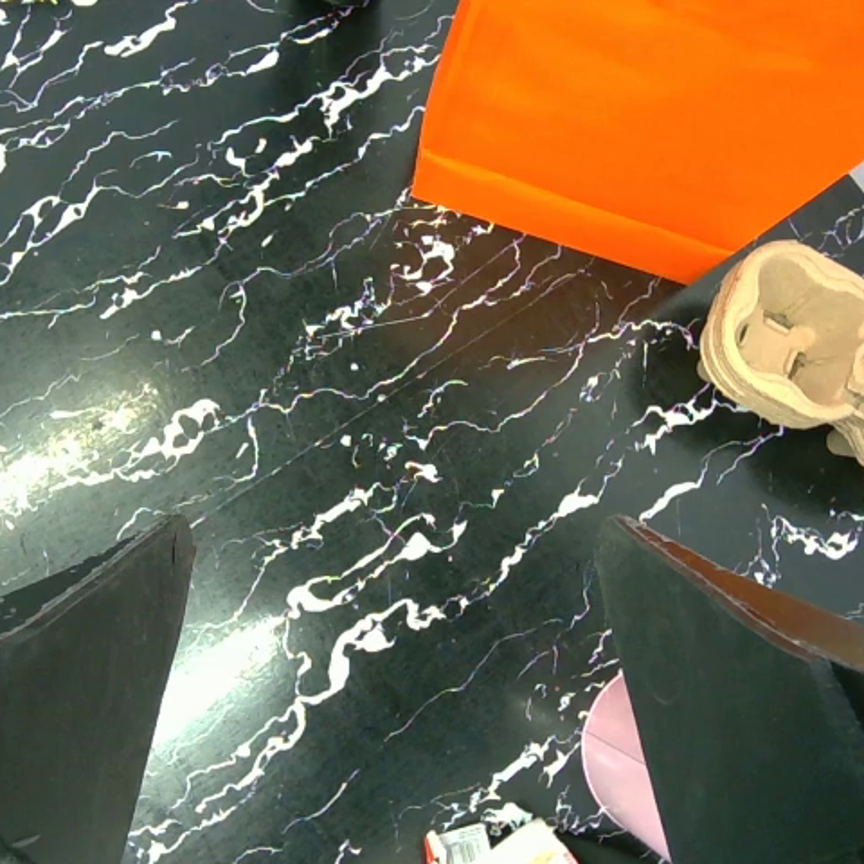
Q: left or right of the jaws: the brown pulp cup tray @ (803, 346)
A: right
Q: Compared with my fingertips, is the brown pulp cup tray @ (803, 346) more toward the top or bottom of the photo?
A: top
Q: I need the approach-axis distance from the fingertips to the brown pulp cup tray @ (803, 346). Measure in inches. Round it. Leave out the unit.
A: 11
